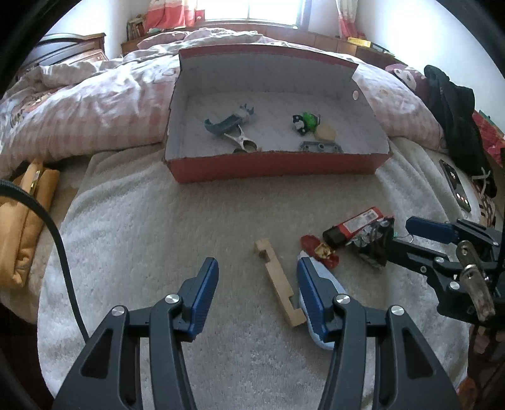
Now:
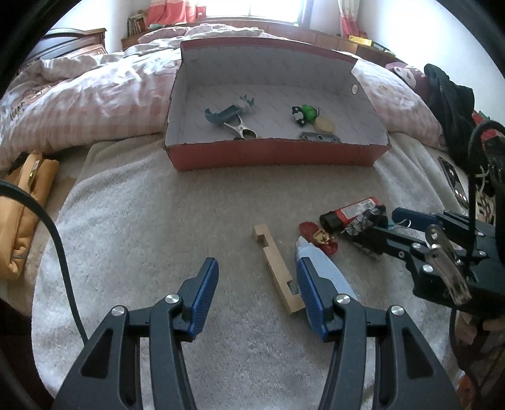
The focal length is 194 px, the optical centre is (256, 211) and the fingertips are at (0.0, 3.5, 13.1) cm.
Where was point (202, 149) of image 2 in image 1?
[203, 163]
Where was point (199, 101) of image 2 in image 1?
[199, 110]
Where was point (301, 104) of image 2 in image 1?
[301, 112]
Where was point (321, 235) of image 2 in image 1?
[322, 249]
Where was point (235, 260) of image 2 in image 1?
[237, 274]
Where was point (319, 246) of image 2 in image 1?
[320, 260]
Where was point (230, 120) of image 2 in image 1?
[231, 131]
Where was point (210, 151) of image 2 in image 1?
[211, 164]
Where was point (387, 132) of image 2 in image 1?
[388, 139]
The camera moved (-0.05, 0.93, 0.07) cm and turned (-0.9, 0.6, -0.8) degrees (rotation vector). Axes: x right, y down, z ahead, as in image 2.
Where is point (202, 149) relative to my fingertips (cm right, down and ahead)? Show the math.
Same point in image 1: (203, 163)
Lens distortion: small
Corrected for the turn = (203, 163) rotated by (0.9, -0.6, 0.8) degrees = (201, 159)
Parallax in y = 159 − 149 = 10 px
Pixels from centre = 159 − 211 = -52 px
Depth = (focal length × move down − pixels from centre × move ahead) / parallax = (194 × 0.93 − (-52) × 0.07) / 10 = (180.42 − (-3.64)) / 10 = 184.06 / 10 = 18.4 cm
Right of the camera ≈ -5.4 cm
Down from the camera ≈ -6.3 cm
From the fingertips = (right, down, depth) − fingertips = (-5.4, -6.3, 18.4) − (0.0, 3.5, 13.1) = (-5.4, -9.8, 5.3) cm
Between the fingers? no
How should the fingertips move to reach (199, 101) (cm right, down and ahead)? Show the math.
Same point in image 1: (199, 110)
Lens distortion: too large to triangulate
Depth ≈ 24.5 cm
Right of the camera ≈ -8.4 cm
Down from the camera ≈ -16.3 cm
From the fingertips = (right, down, depth) − fingertips = (-8.4, -16.3, 24.5) − (0.0, 3.5, 13.1) = (-8.4, -19.8, 11.4) cm
Between the fingers? no
